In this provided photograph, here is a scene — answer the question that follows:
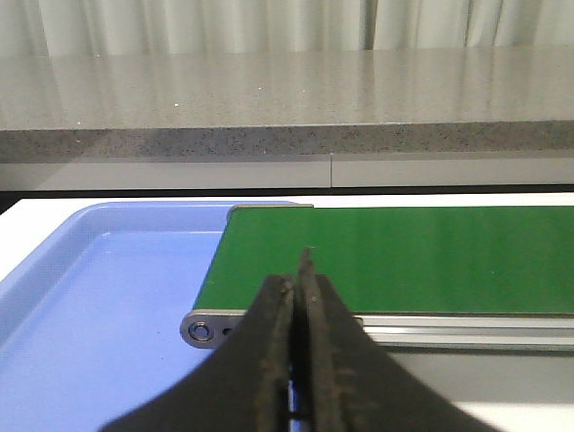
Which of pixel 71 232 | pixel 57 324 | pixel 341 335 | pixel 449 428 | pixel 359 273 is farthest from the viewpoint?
pixel 71 232

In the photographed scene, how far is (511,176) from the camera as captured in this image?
0.595 meters

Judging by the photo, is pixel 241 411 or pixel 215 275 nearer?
pixel 241 411

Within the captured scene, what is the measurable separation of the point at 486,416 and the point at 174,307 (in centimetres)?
25.5

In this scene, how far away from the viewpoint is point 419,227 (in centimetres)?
39.7

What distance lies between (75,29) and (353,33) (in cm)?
65.1

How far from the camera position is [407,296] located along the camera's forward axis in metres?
0.314

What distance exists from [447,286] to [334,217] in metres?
0.125

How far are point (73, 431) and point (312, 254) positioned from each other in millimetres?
195

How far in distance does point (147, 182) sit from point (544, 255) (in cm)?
47.9

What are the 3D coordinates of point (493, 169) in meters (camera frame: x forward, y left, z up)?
(0.591, -0.256, 0.057)

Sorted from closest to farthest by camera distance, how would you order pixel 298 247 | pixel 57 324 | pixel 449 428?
pixel 449 428, pixel 298 247, pixel 57 324

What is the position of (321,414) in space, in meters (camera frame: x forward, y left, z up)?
(0.074, -0.005, -0.030)

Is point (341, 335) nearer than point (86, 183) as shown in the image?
Yes

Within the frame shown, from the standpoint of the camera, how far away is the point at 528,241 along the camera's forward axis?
1.209ft

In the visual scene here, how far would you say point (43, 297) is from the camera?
0.441 metres

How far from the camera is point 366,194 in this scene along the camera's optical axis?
24.82 inches

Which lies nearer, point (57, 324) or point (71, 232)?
point (57, 324)

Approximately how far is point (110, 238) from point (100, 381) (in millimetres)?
217

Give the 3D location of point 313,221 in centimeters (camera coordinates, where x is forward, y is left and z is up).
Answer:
(41.5, -2.3, -0.5)

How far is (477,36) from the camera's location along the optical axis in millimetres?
1086

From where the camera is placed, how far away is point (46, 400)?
337 mm

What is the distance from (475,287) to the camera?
318 millimetres
